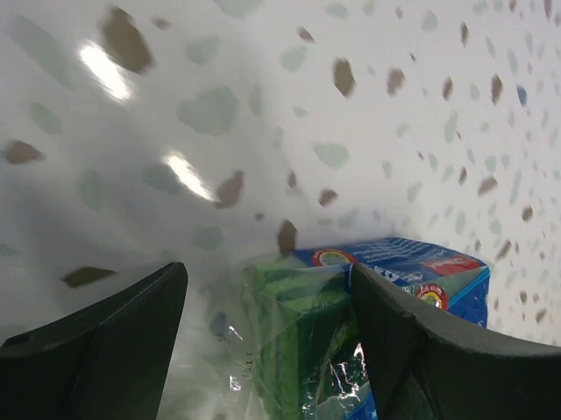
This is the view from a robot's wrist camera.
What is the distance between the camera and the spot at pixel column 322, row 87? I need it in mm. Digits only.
176
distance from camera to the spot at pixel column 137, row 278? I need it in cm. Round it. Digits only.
15
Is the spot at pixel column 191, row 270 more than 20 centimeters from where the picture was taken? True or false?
false
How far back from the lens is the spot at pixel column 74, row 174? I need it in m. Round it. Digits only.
0.13
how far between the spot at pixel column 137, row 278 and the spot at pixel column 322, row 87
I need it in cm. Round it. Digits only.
13
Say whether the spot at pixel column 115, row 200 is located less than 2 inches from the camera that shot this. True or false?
false
